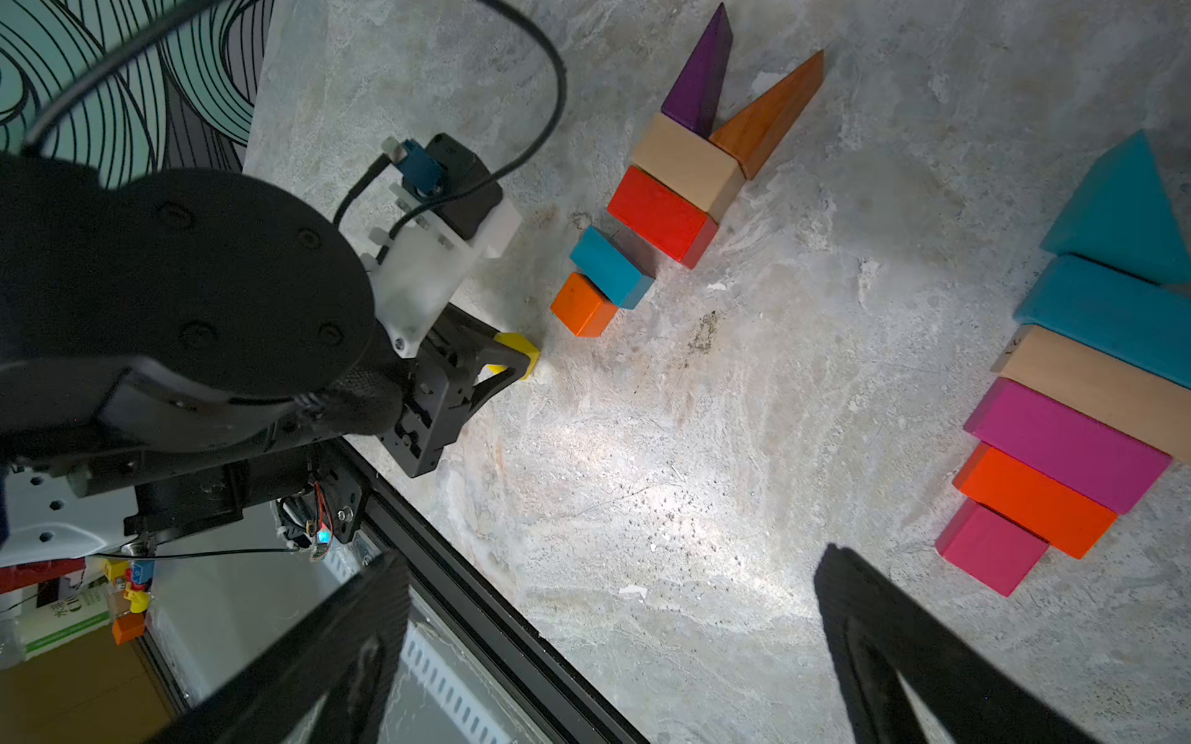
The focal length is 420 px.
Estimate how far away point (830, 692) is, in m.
0.24
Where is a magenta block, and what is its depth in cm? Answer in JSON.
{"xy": [1063, 444], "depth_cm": 18.4}
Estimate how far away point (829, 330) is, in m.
0.23
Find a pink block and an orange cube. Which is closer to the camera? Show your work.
Pink block: pixel (989, 548), depth ≈ 19.6 cm
Orange cube: pixel (583, 304), depth ≈ 27.4 cm
Depths: 19.6 < 27.4
Answer: pink block
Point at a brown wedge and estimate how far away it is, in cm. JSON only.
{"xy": [770, 116], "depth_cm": 22.5}
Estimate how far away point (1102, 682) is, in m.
0.19
